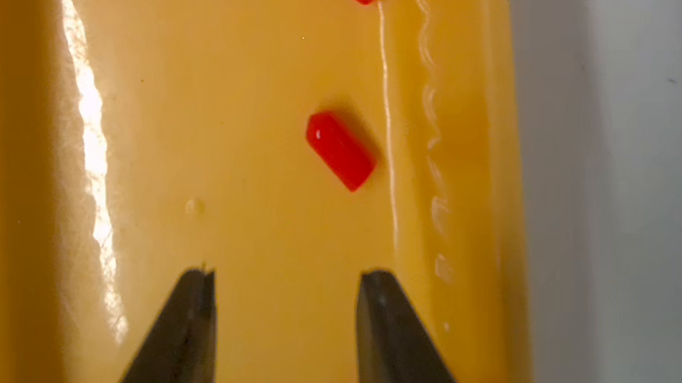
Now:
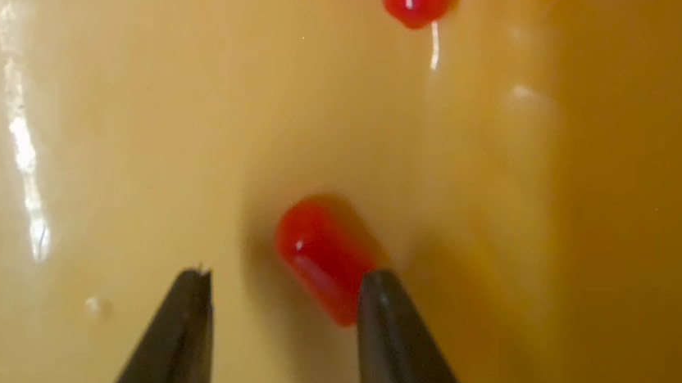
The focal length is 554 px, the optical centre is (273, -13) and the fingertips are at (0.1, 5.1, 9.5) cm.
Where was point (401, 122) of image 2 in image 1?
[367, 61]
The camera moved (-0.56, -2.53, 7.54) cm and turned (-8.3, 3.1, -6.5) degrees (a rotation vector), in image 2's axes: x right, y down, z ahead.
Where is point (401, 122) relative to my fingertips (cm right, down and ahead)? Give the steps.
Same point in image 1: (367, 61)
Lens distortion: small
Corrected for the turn = (367, 61) rotated by (8.3, -3.1, 6.5) degrees = (331, -12)
Disparity in y = -12 - 122 = -134 px
Pixels from centre = -12 - (-13) = 1 px
Depth = (focal length * move down - pixels from centre * move ahead) / disparity = (554 * (-2.53) - 1 * 7.54) / (-134) = (-1401.62 - 7.54) / (-134) = -1409.16 / (-134) = 10.5 cm
Right of the camera ≈ 2.4 cm
Down from the camera ≈ 2.4 cm
From the fingertips = (right, down, depth) - fingertips = (2.4, 2.4, 10.5) - (0.1, 5.1, 9.5) = (2.3, -2.7, 1.0) cm
Is that point where the fingertips would close? no
